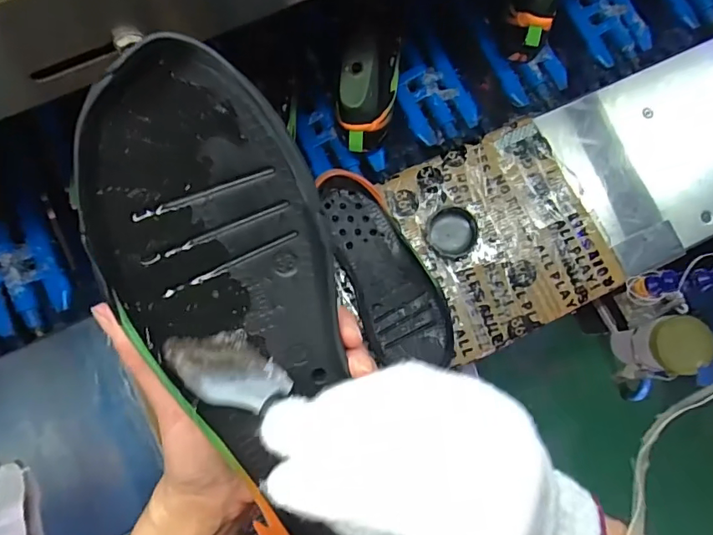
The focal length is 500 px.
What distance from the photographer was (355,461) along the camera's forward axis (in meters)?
0.204

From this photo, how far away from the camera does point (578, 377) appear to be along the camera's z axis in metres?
1.281

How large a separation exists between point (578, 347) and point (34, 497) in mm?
1163

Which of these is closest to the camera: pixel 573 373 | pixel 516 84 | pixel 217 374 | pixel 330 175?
pixel 217 374

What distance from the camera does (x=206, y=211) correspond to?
236mm

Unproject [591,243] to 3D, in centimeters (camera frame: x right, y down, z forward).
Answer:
(29.4, -3.0, 60.4)

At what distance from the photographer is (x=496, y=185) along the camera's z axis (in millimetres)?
615

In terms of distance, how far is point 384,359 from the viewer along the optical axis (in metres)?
0.559

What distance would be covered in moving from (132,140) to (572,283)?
525 millimetres

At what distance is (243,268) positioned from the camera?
247 mm

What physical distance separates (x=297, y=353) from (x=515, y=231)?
0.422 meters

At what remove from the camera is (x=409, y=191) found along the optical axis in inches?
24.08

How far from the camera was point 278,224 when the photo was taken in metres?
0.239

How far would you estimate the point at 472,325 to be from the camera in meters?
0.589

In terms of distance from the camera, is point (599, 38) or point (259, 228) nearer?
point (259, 228)

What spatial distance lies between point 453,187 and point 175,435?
0.453m

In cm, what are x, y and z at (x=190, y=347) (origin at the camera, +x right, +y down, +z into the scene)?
(-7.7, 3.7, 24.2)

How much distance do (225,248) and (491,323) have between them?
16.53 inches

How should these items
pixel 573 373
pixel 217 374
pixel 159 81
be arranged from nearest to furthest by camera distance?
pixel 159 81, pixel 217 374, pixel 573 373

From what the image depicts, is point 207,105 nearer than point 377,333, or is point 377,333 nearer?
point 207,105

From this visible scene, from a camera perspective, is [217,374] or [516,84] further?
[516,84]

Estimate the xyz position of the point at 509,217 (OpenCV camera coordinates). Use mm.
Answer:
(190, -62, 608)

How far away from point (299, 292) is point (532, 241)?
1.418ft
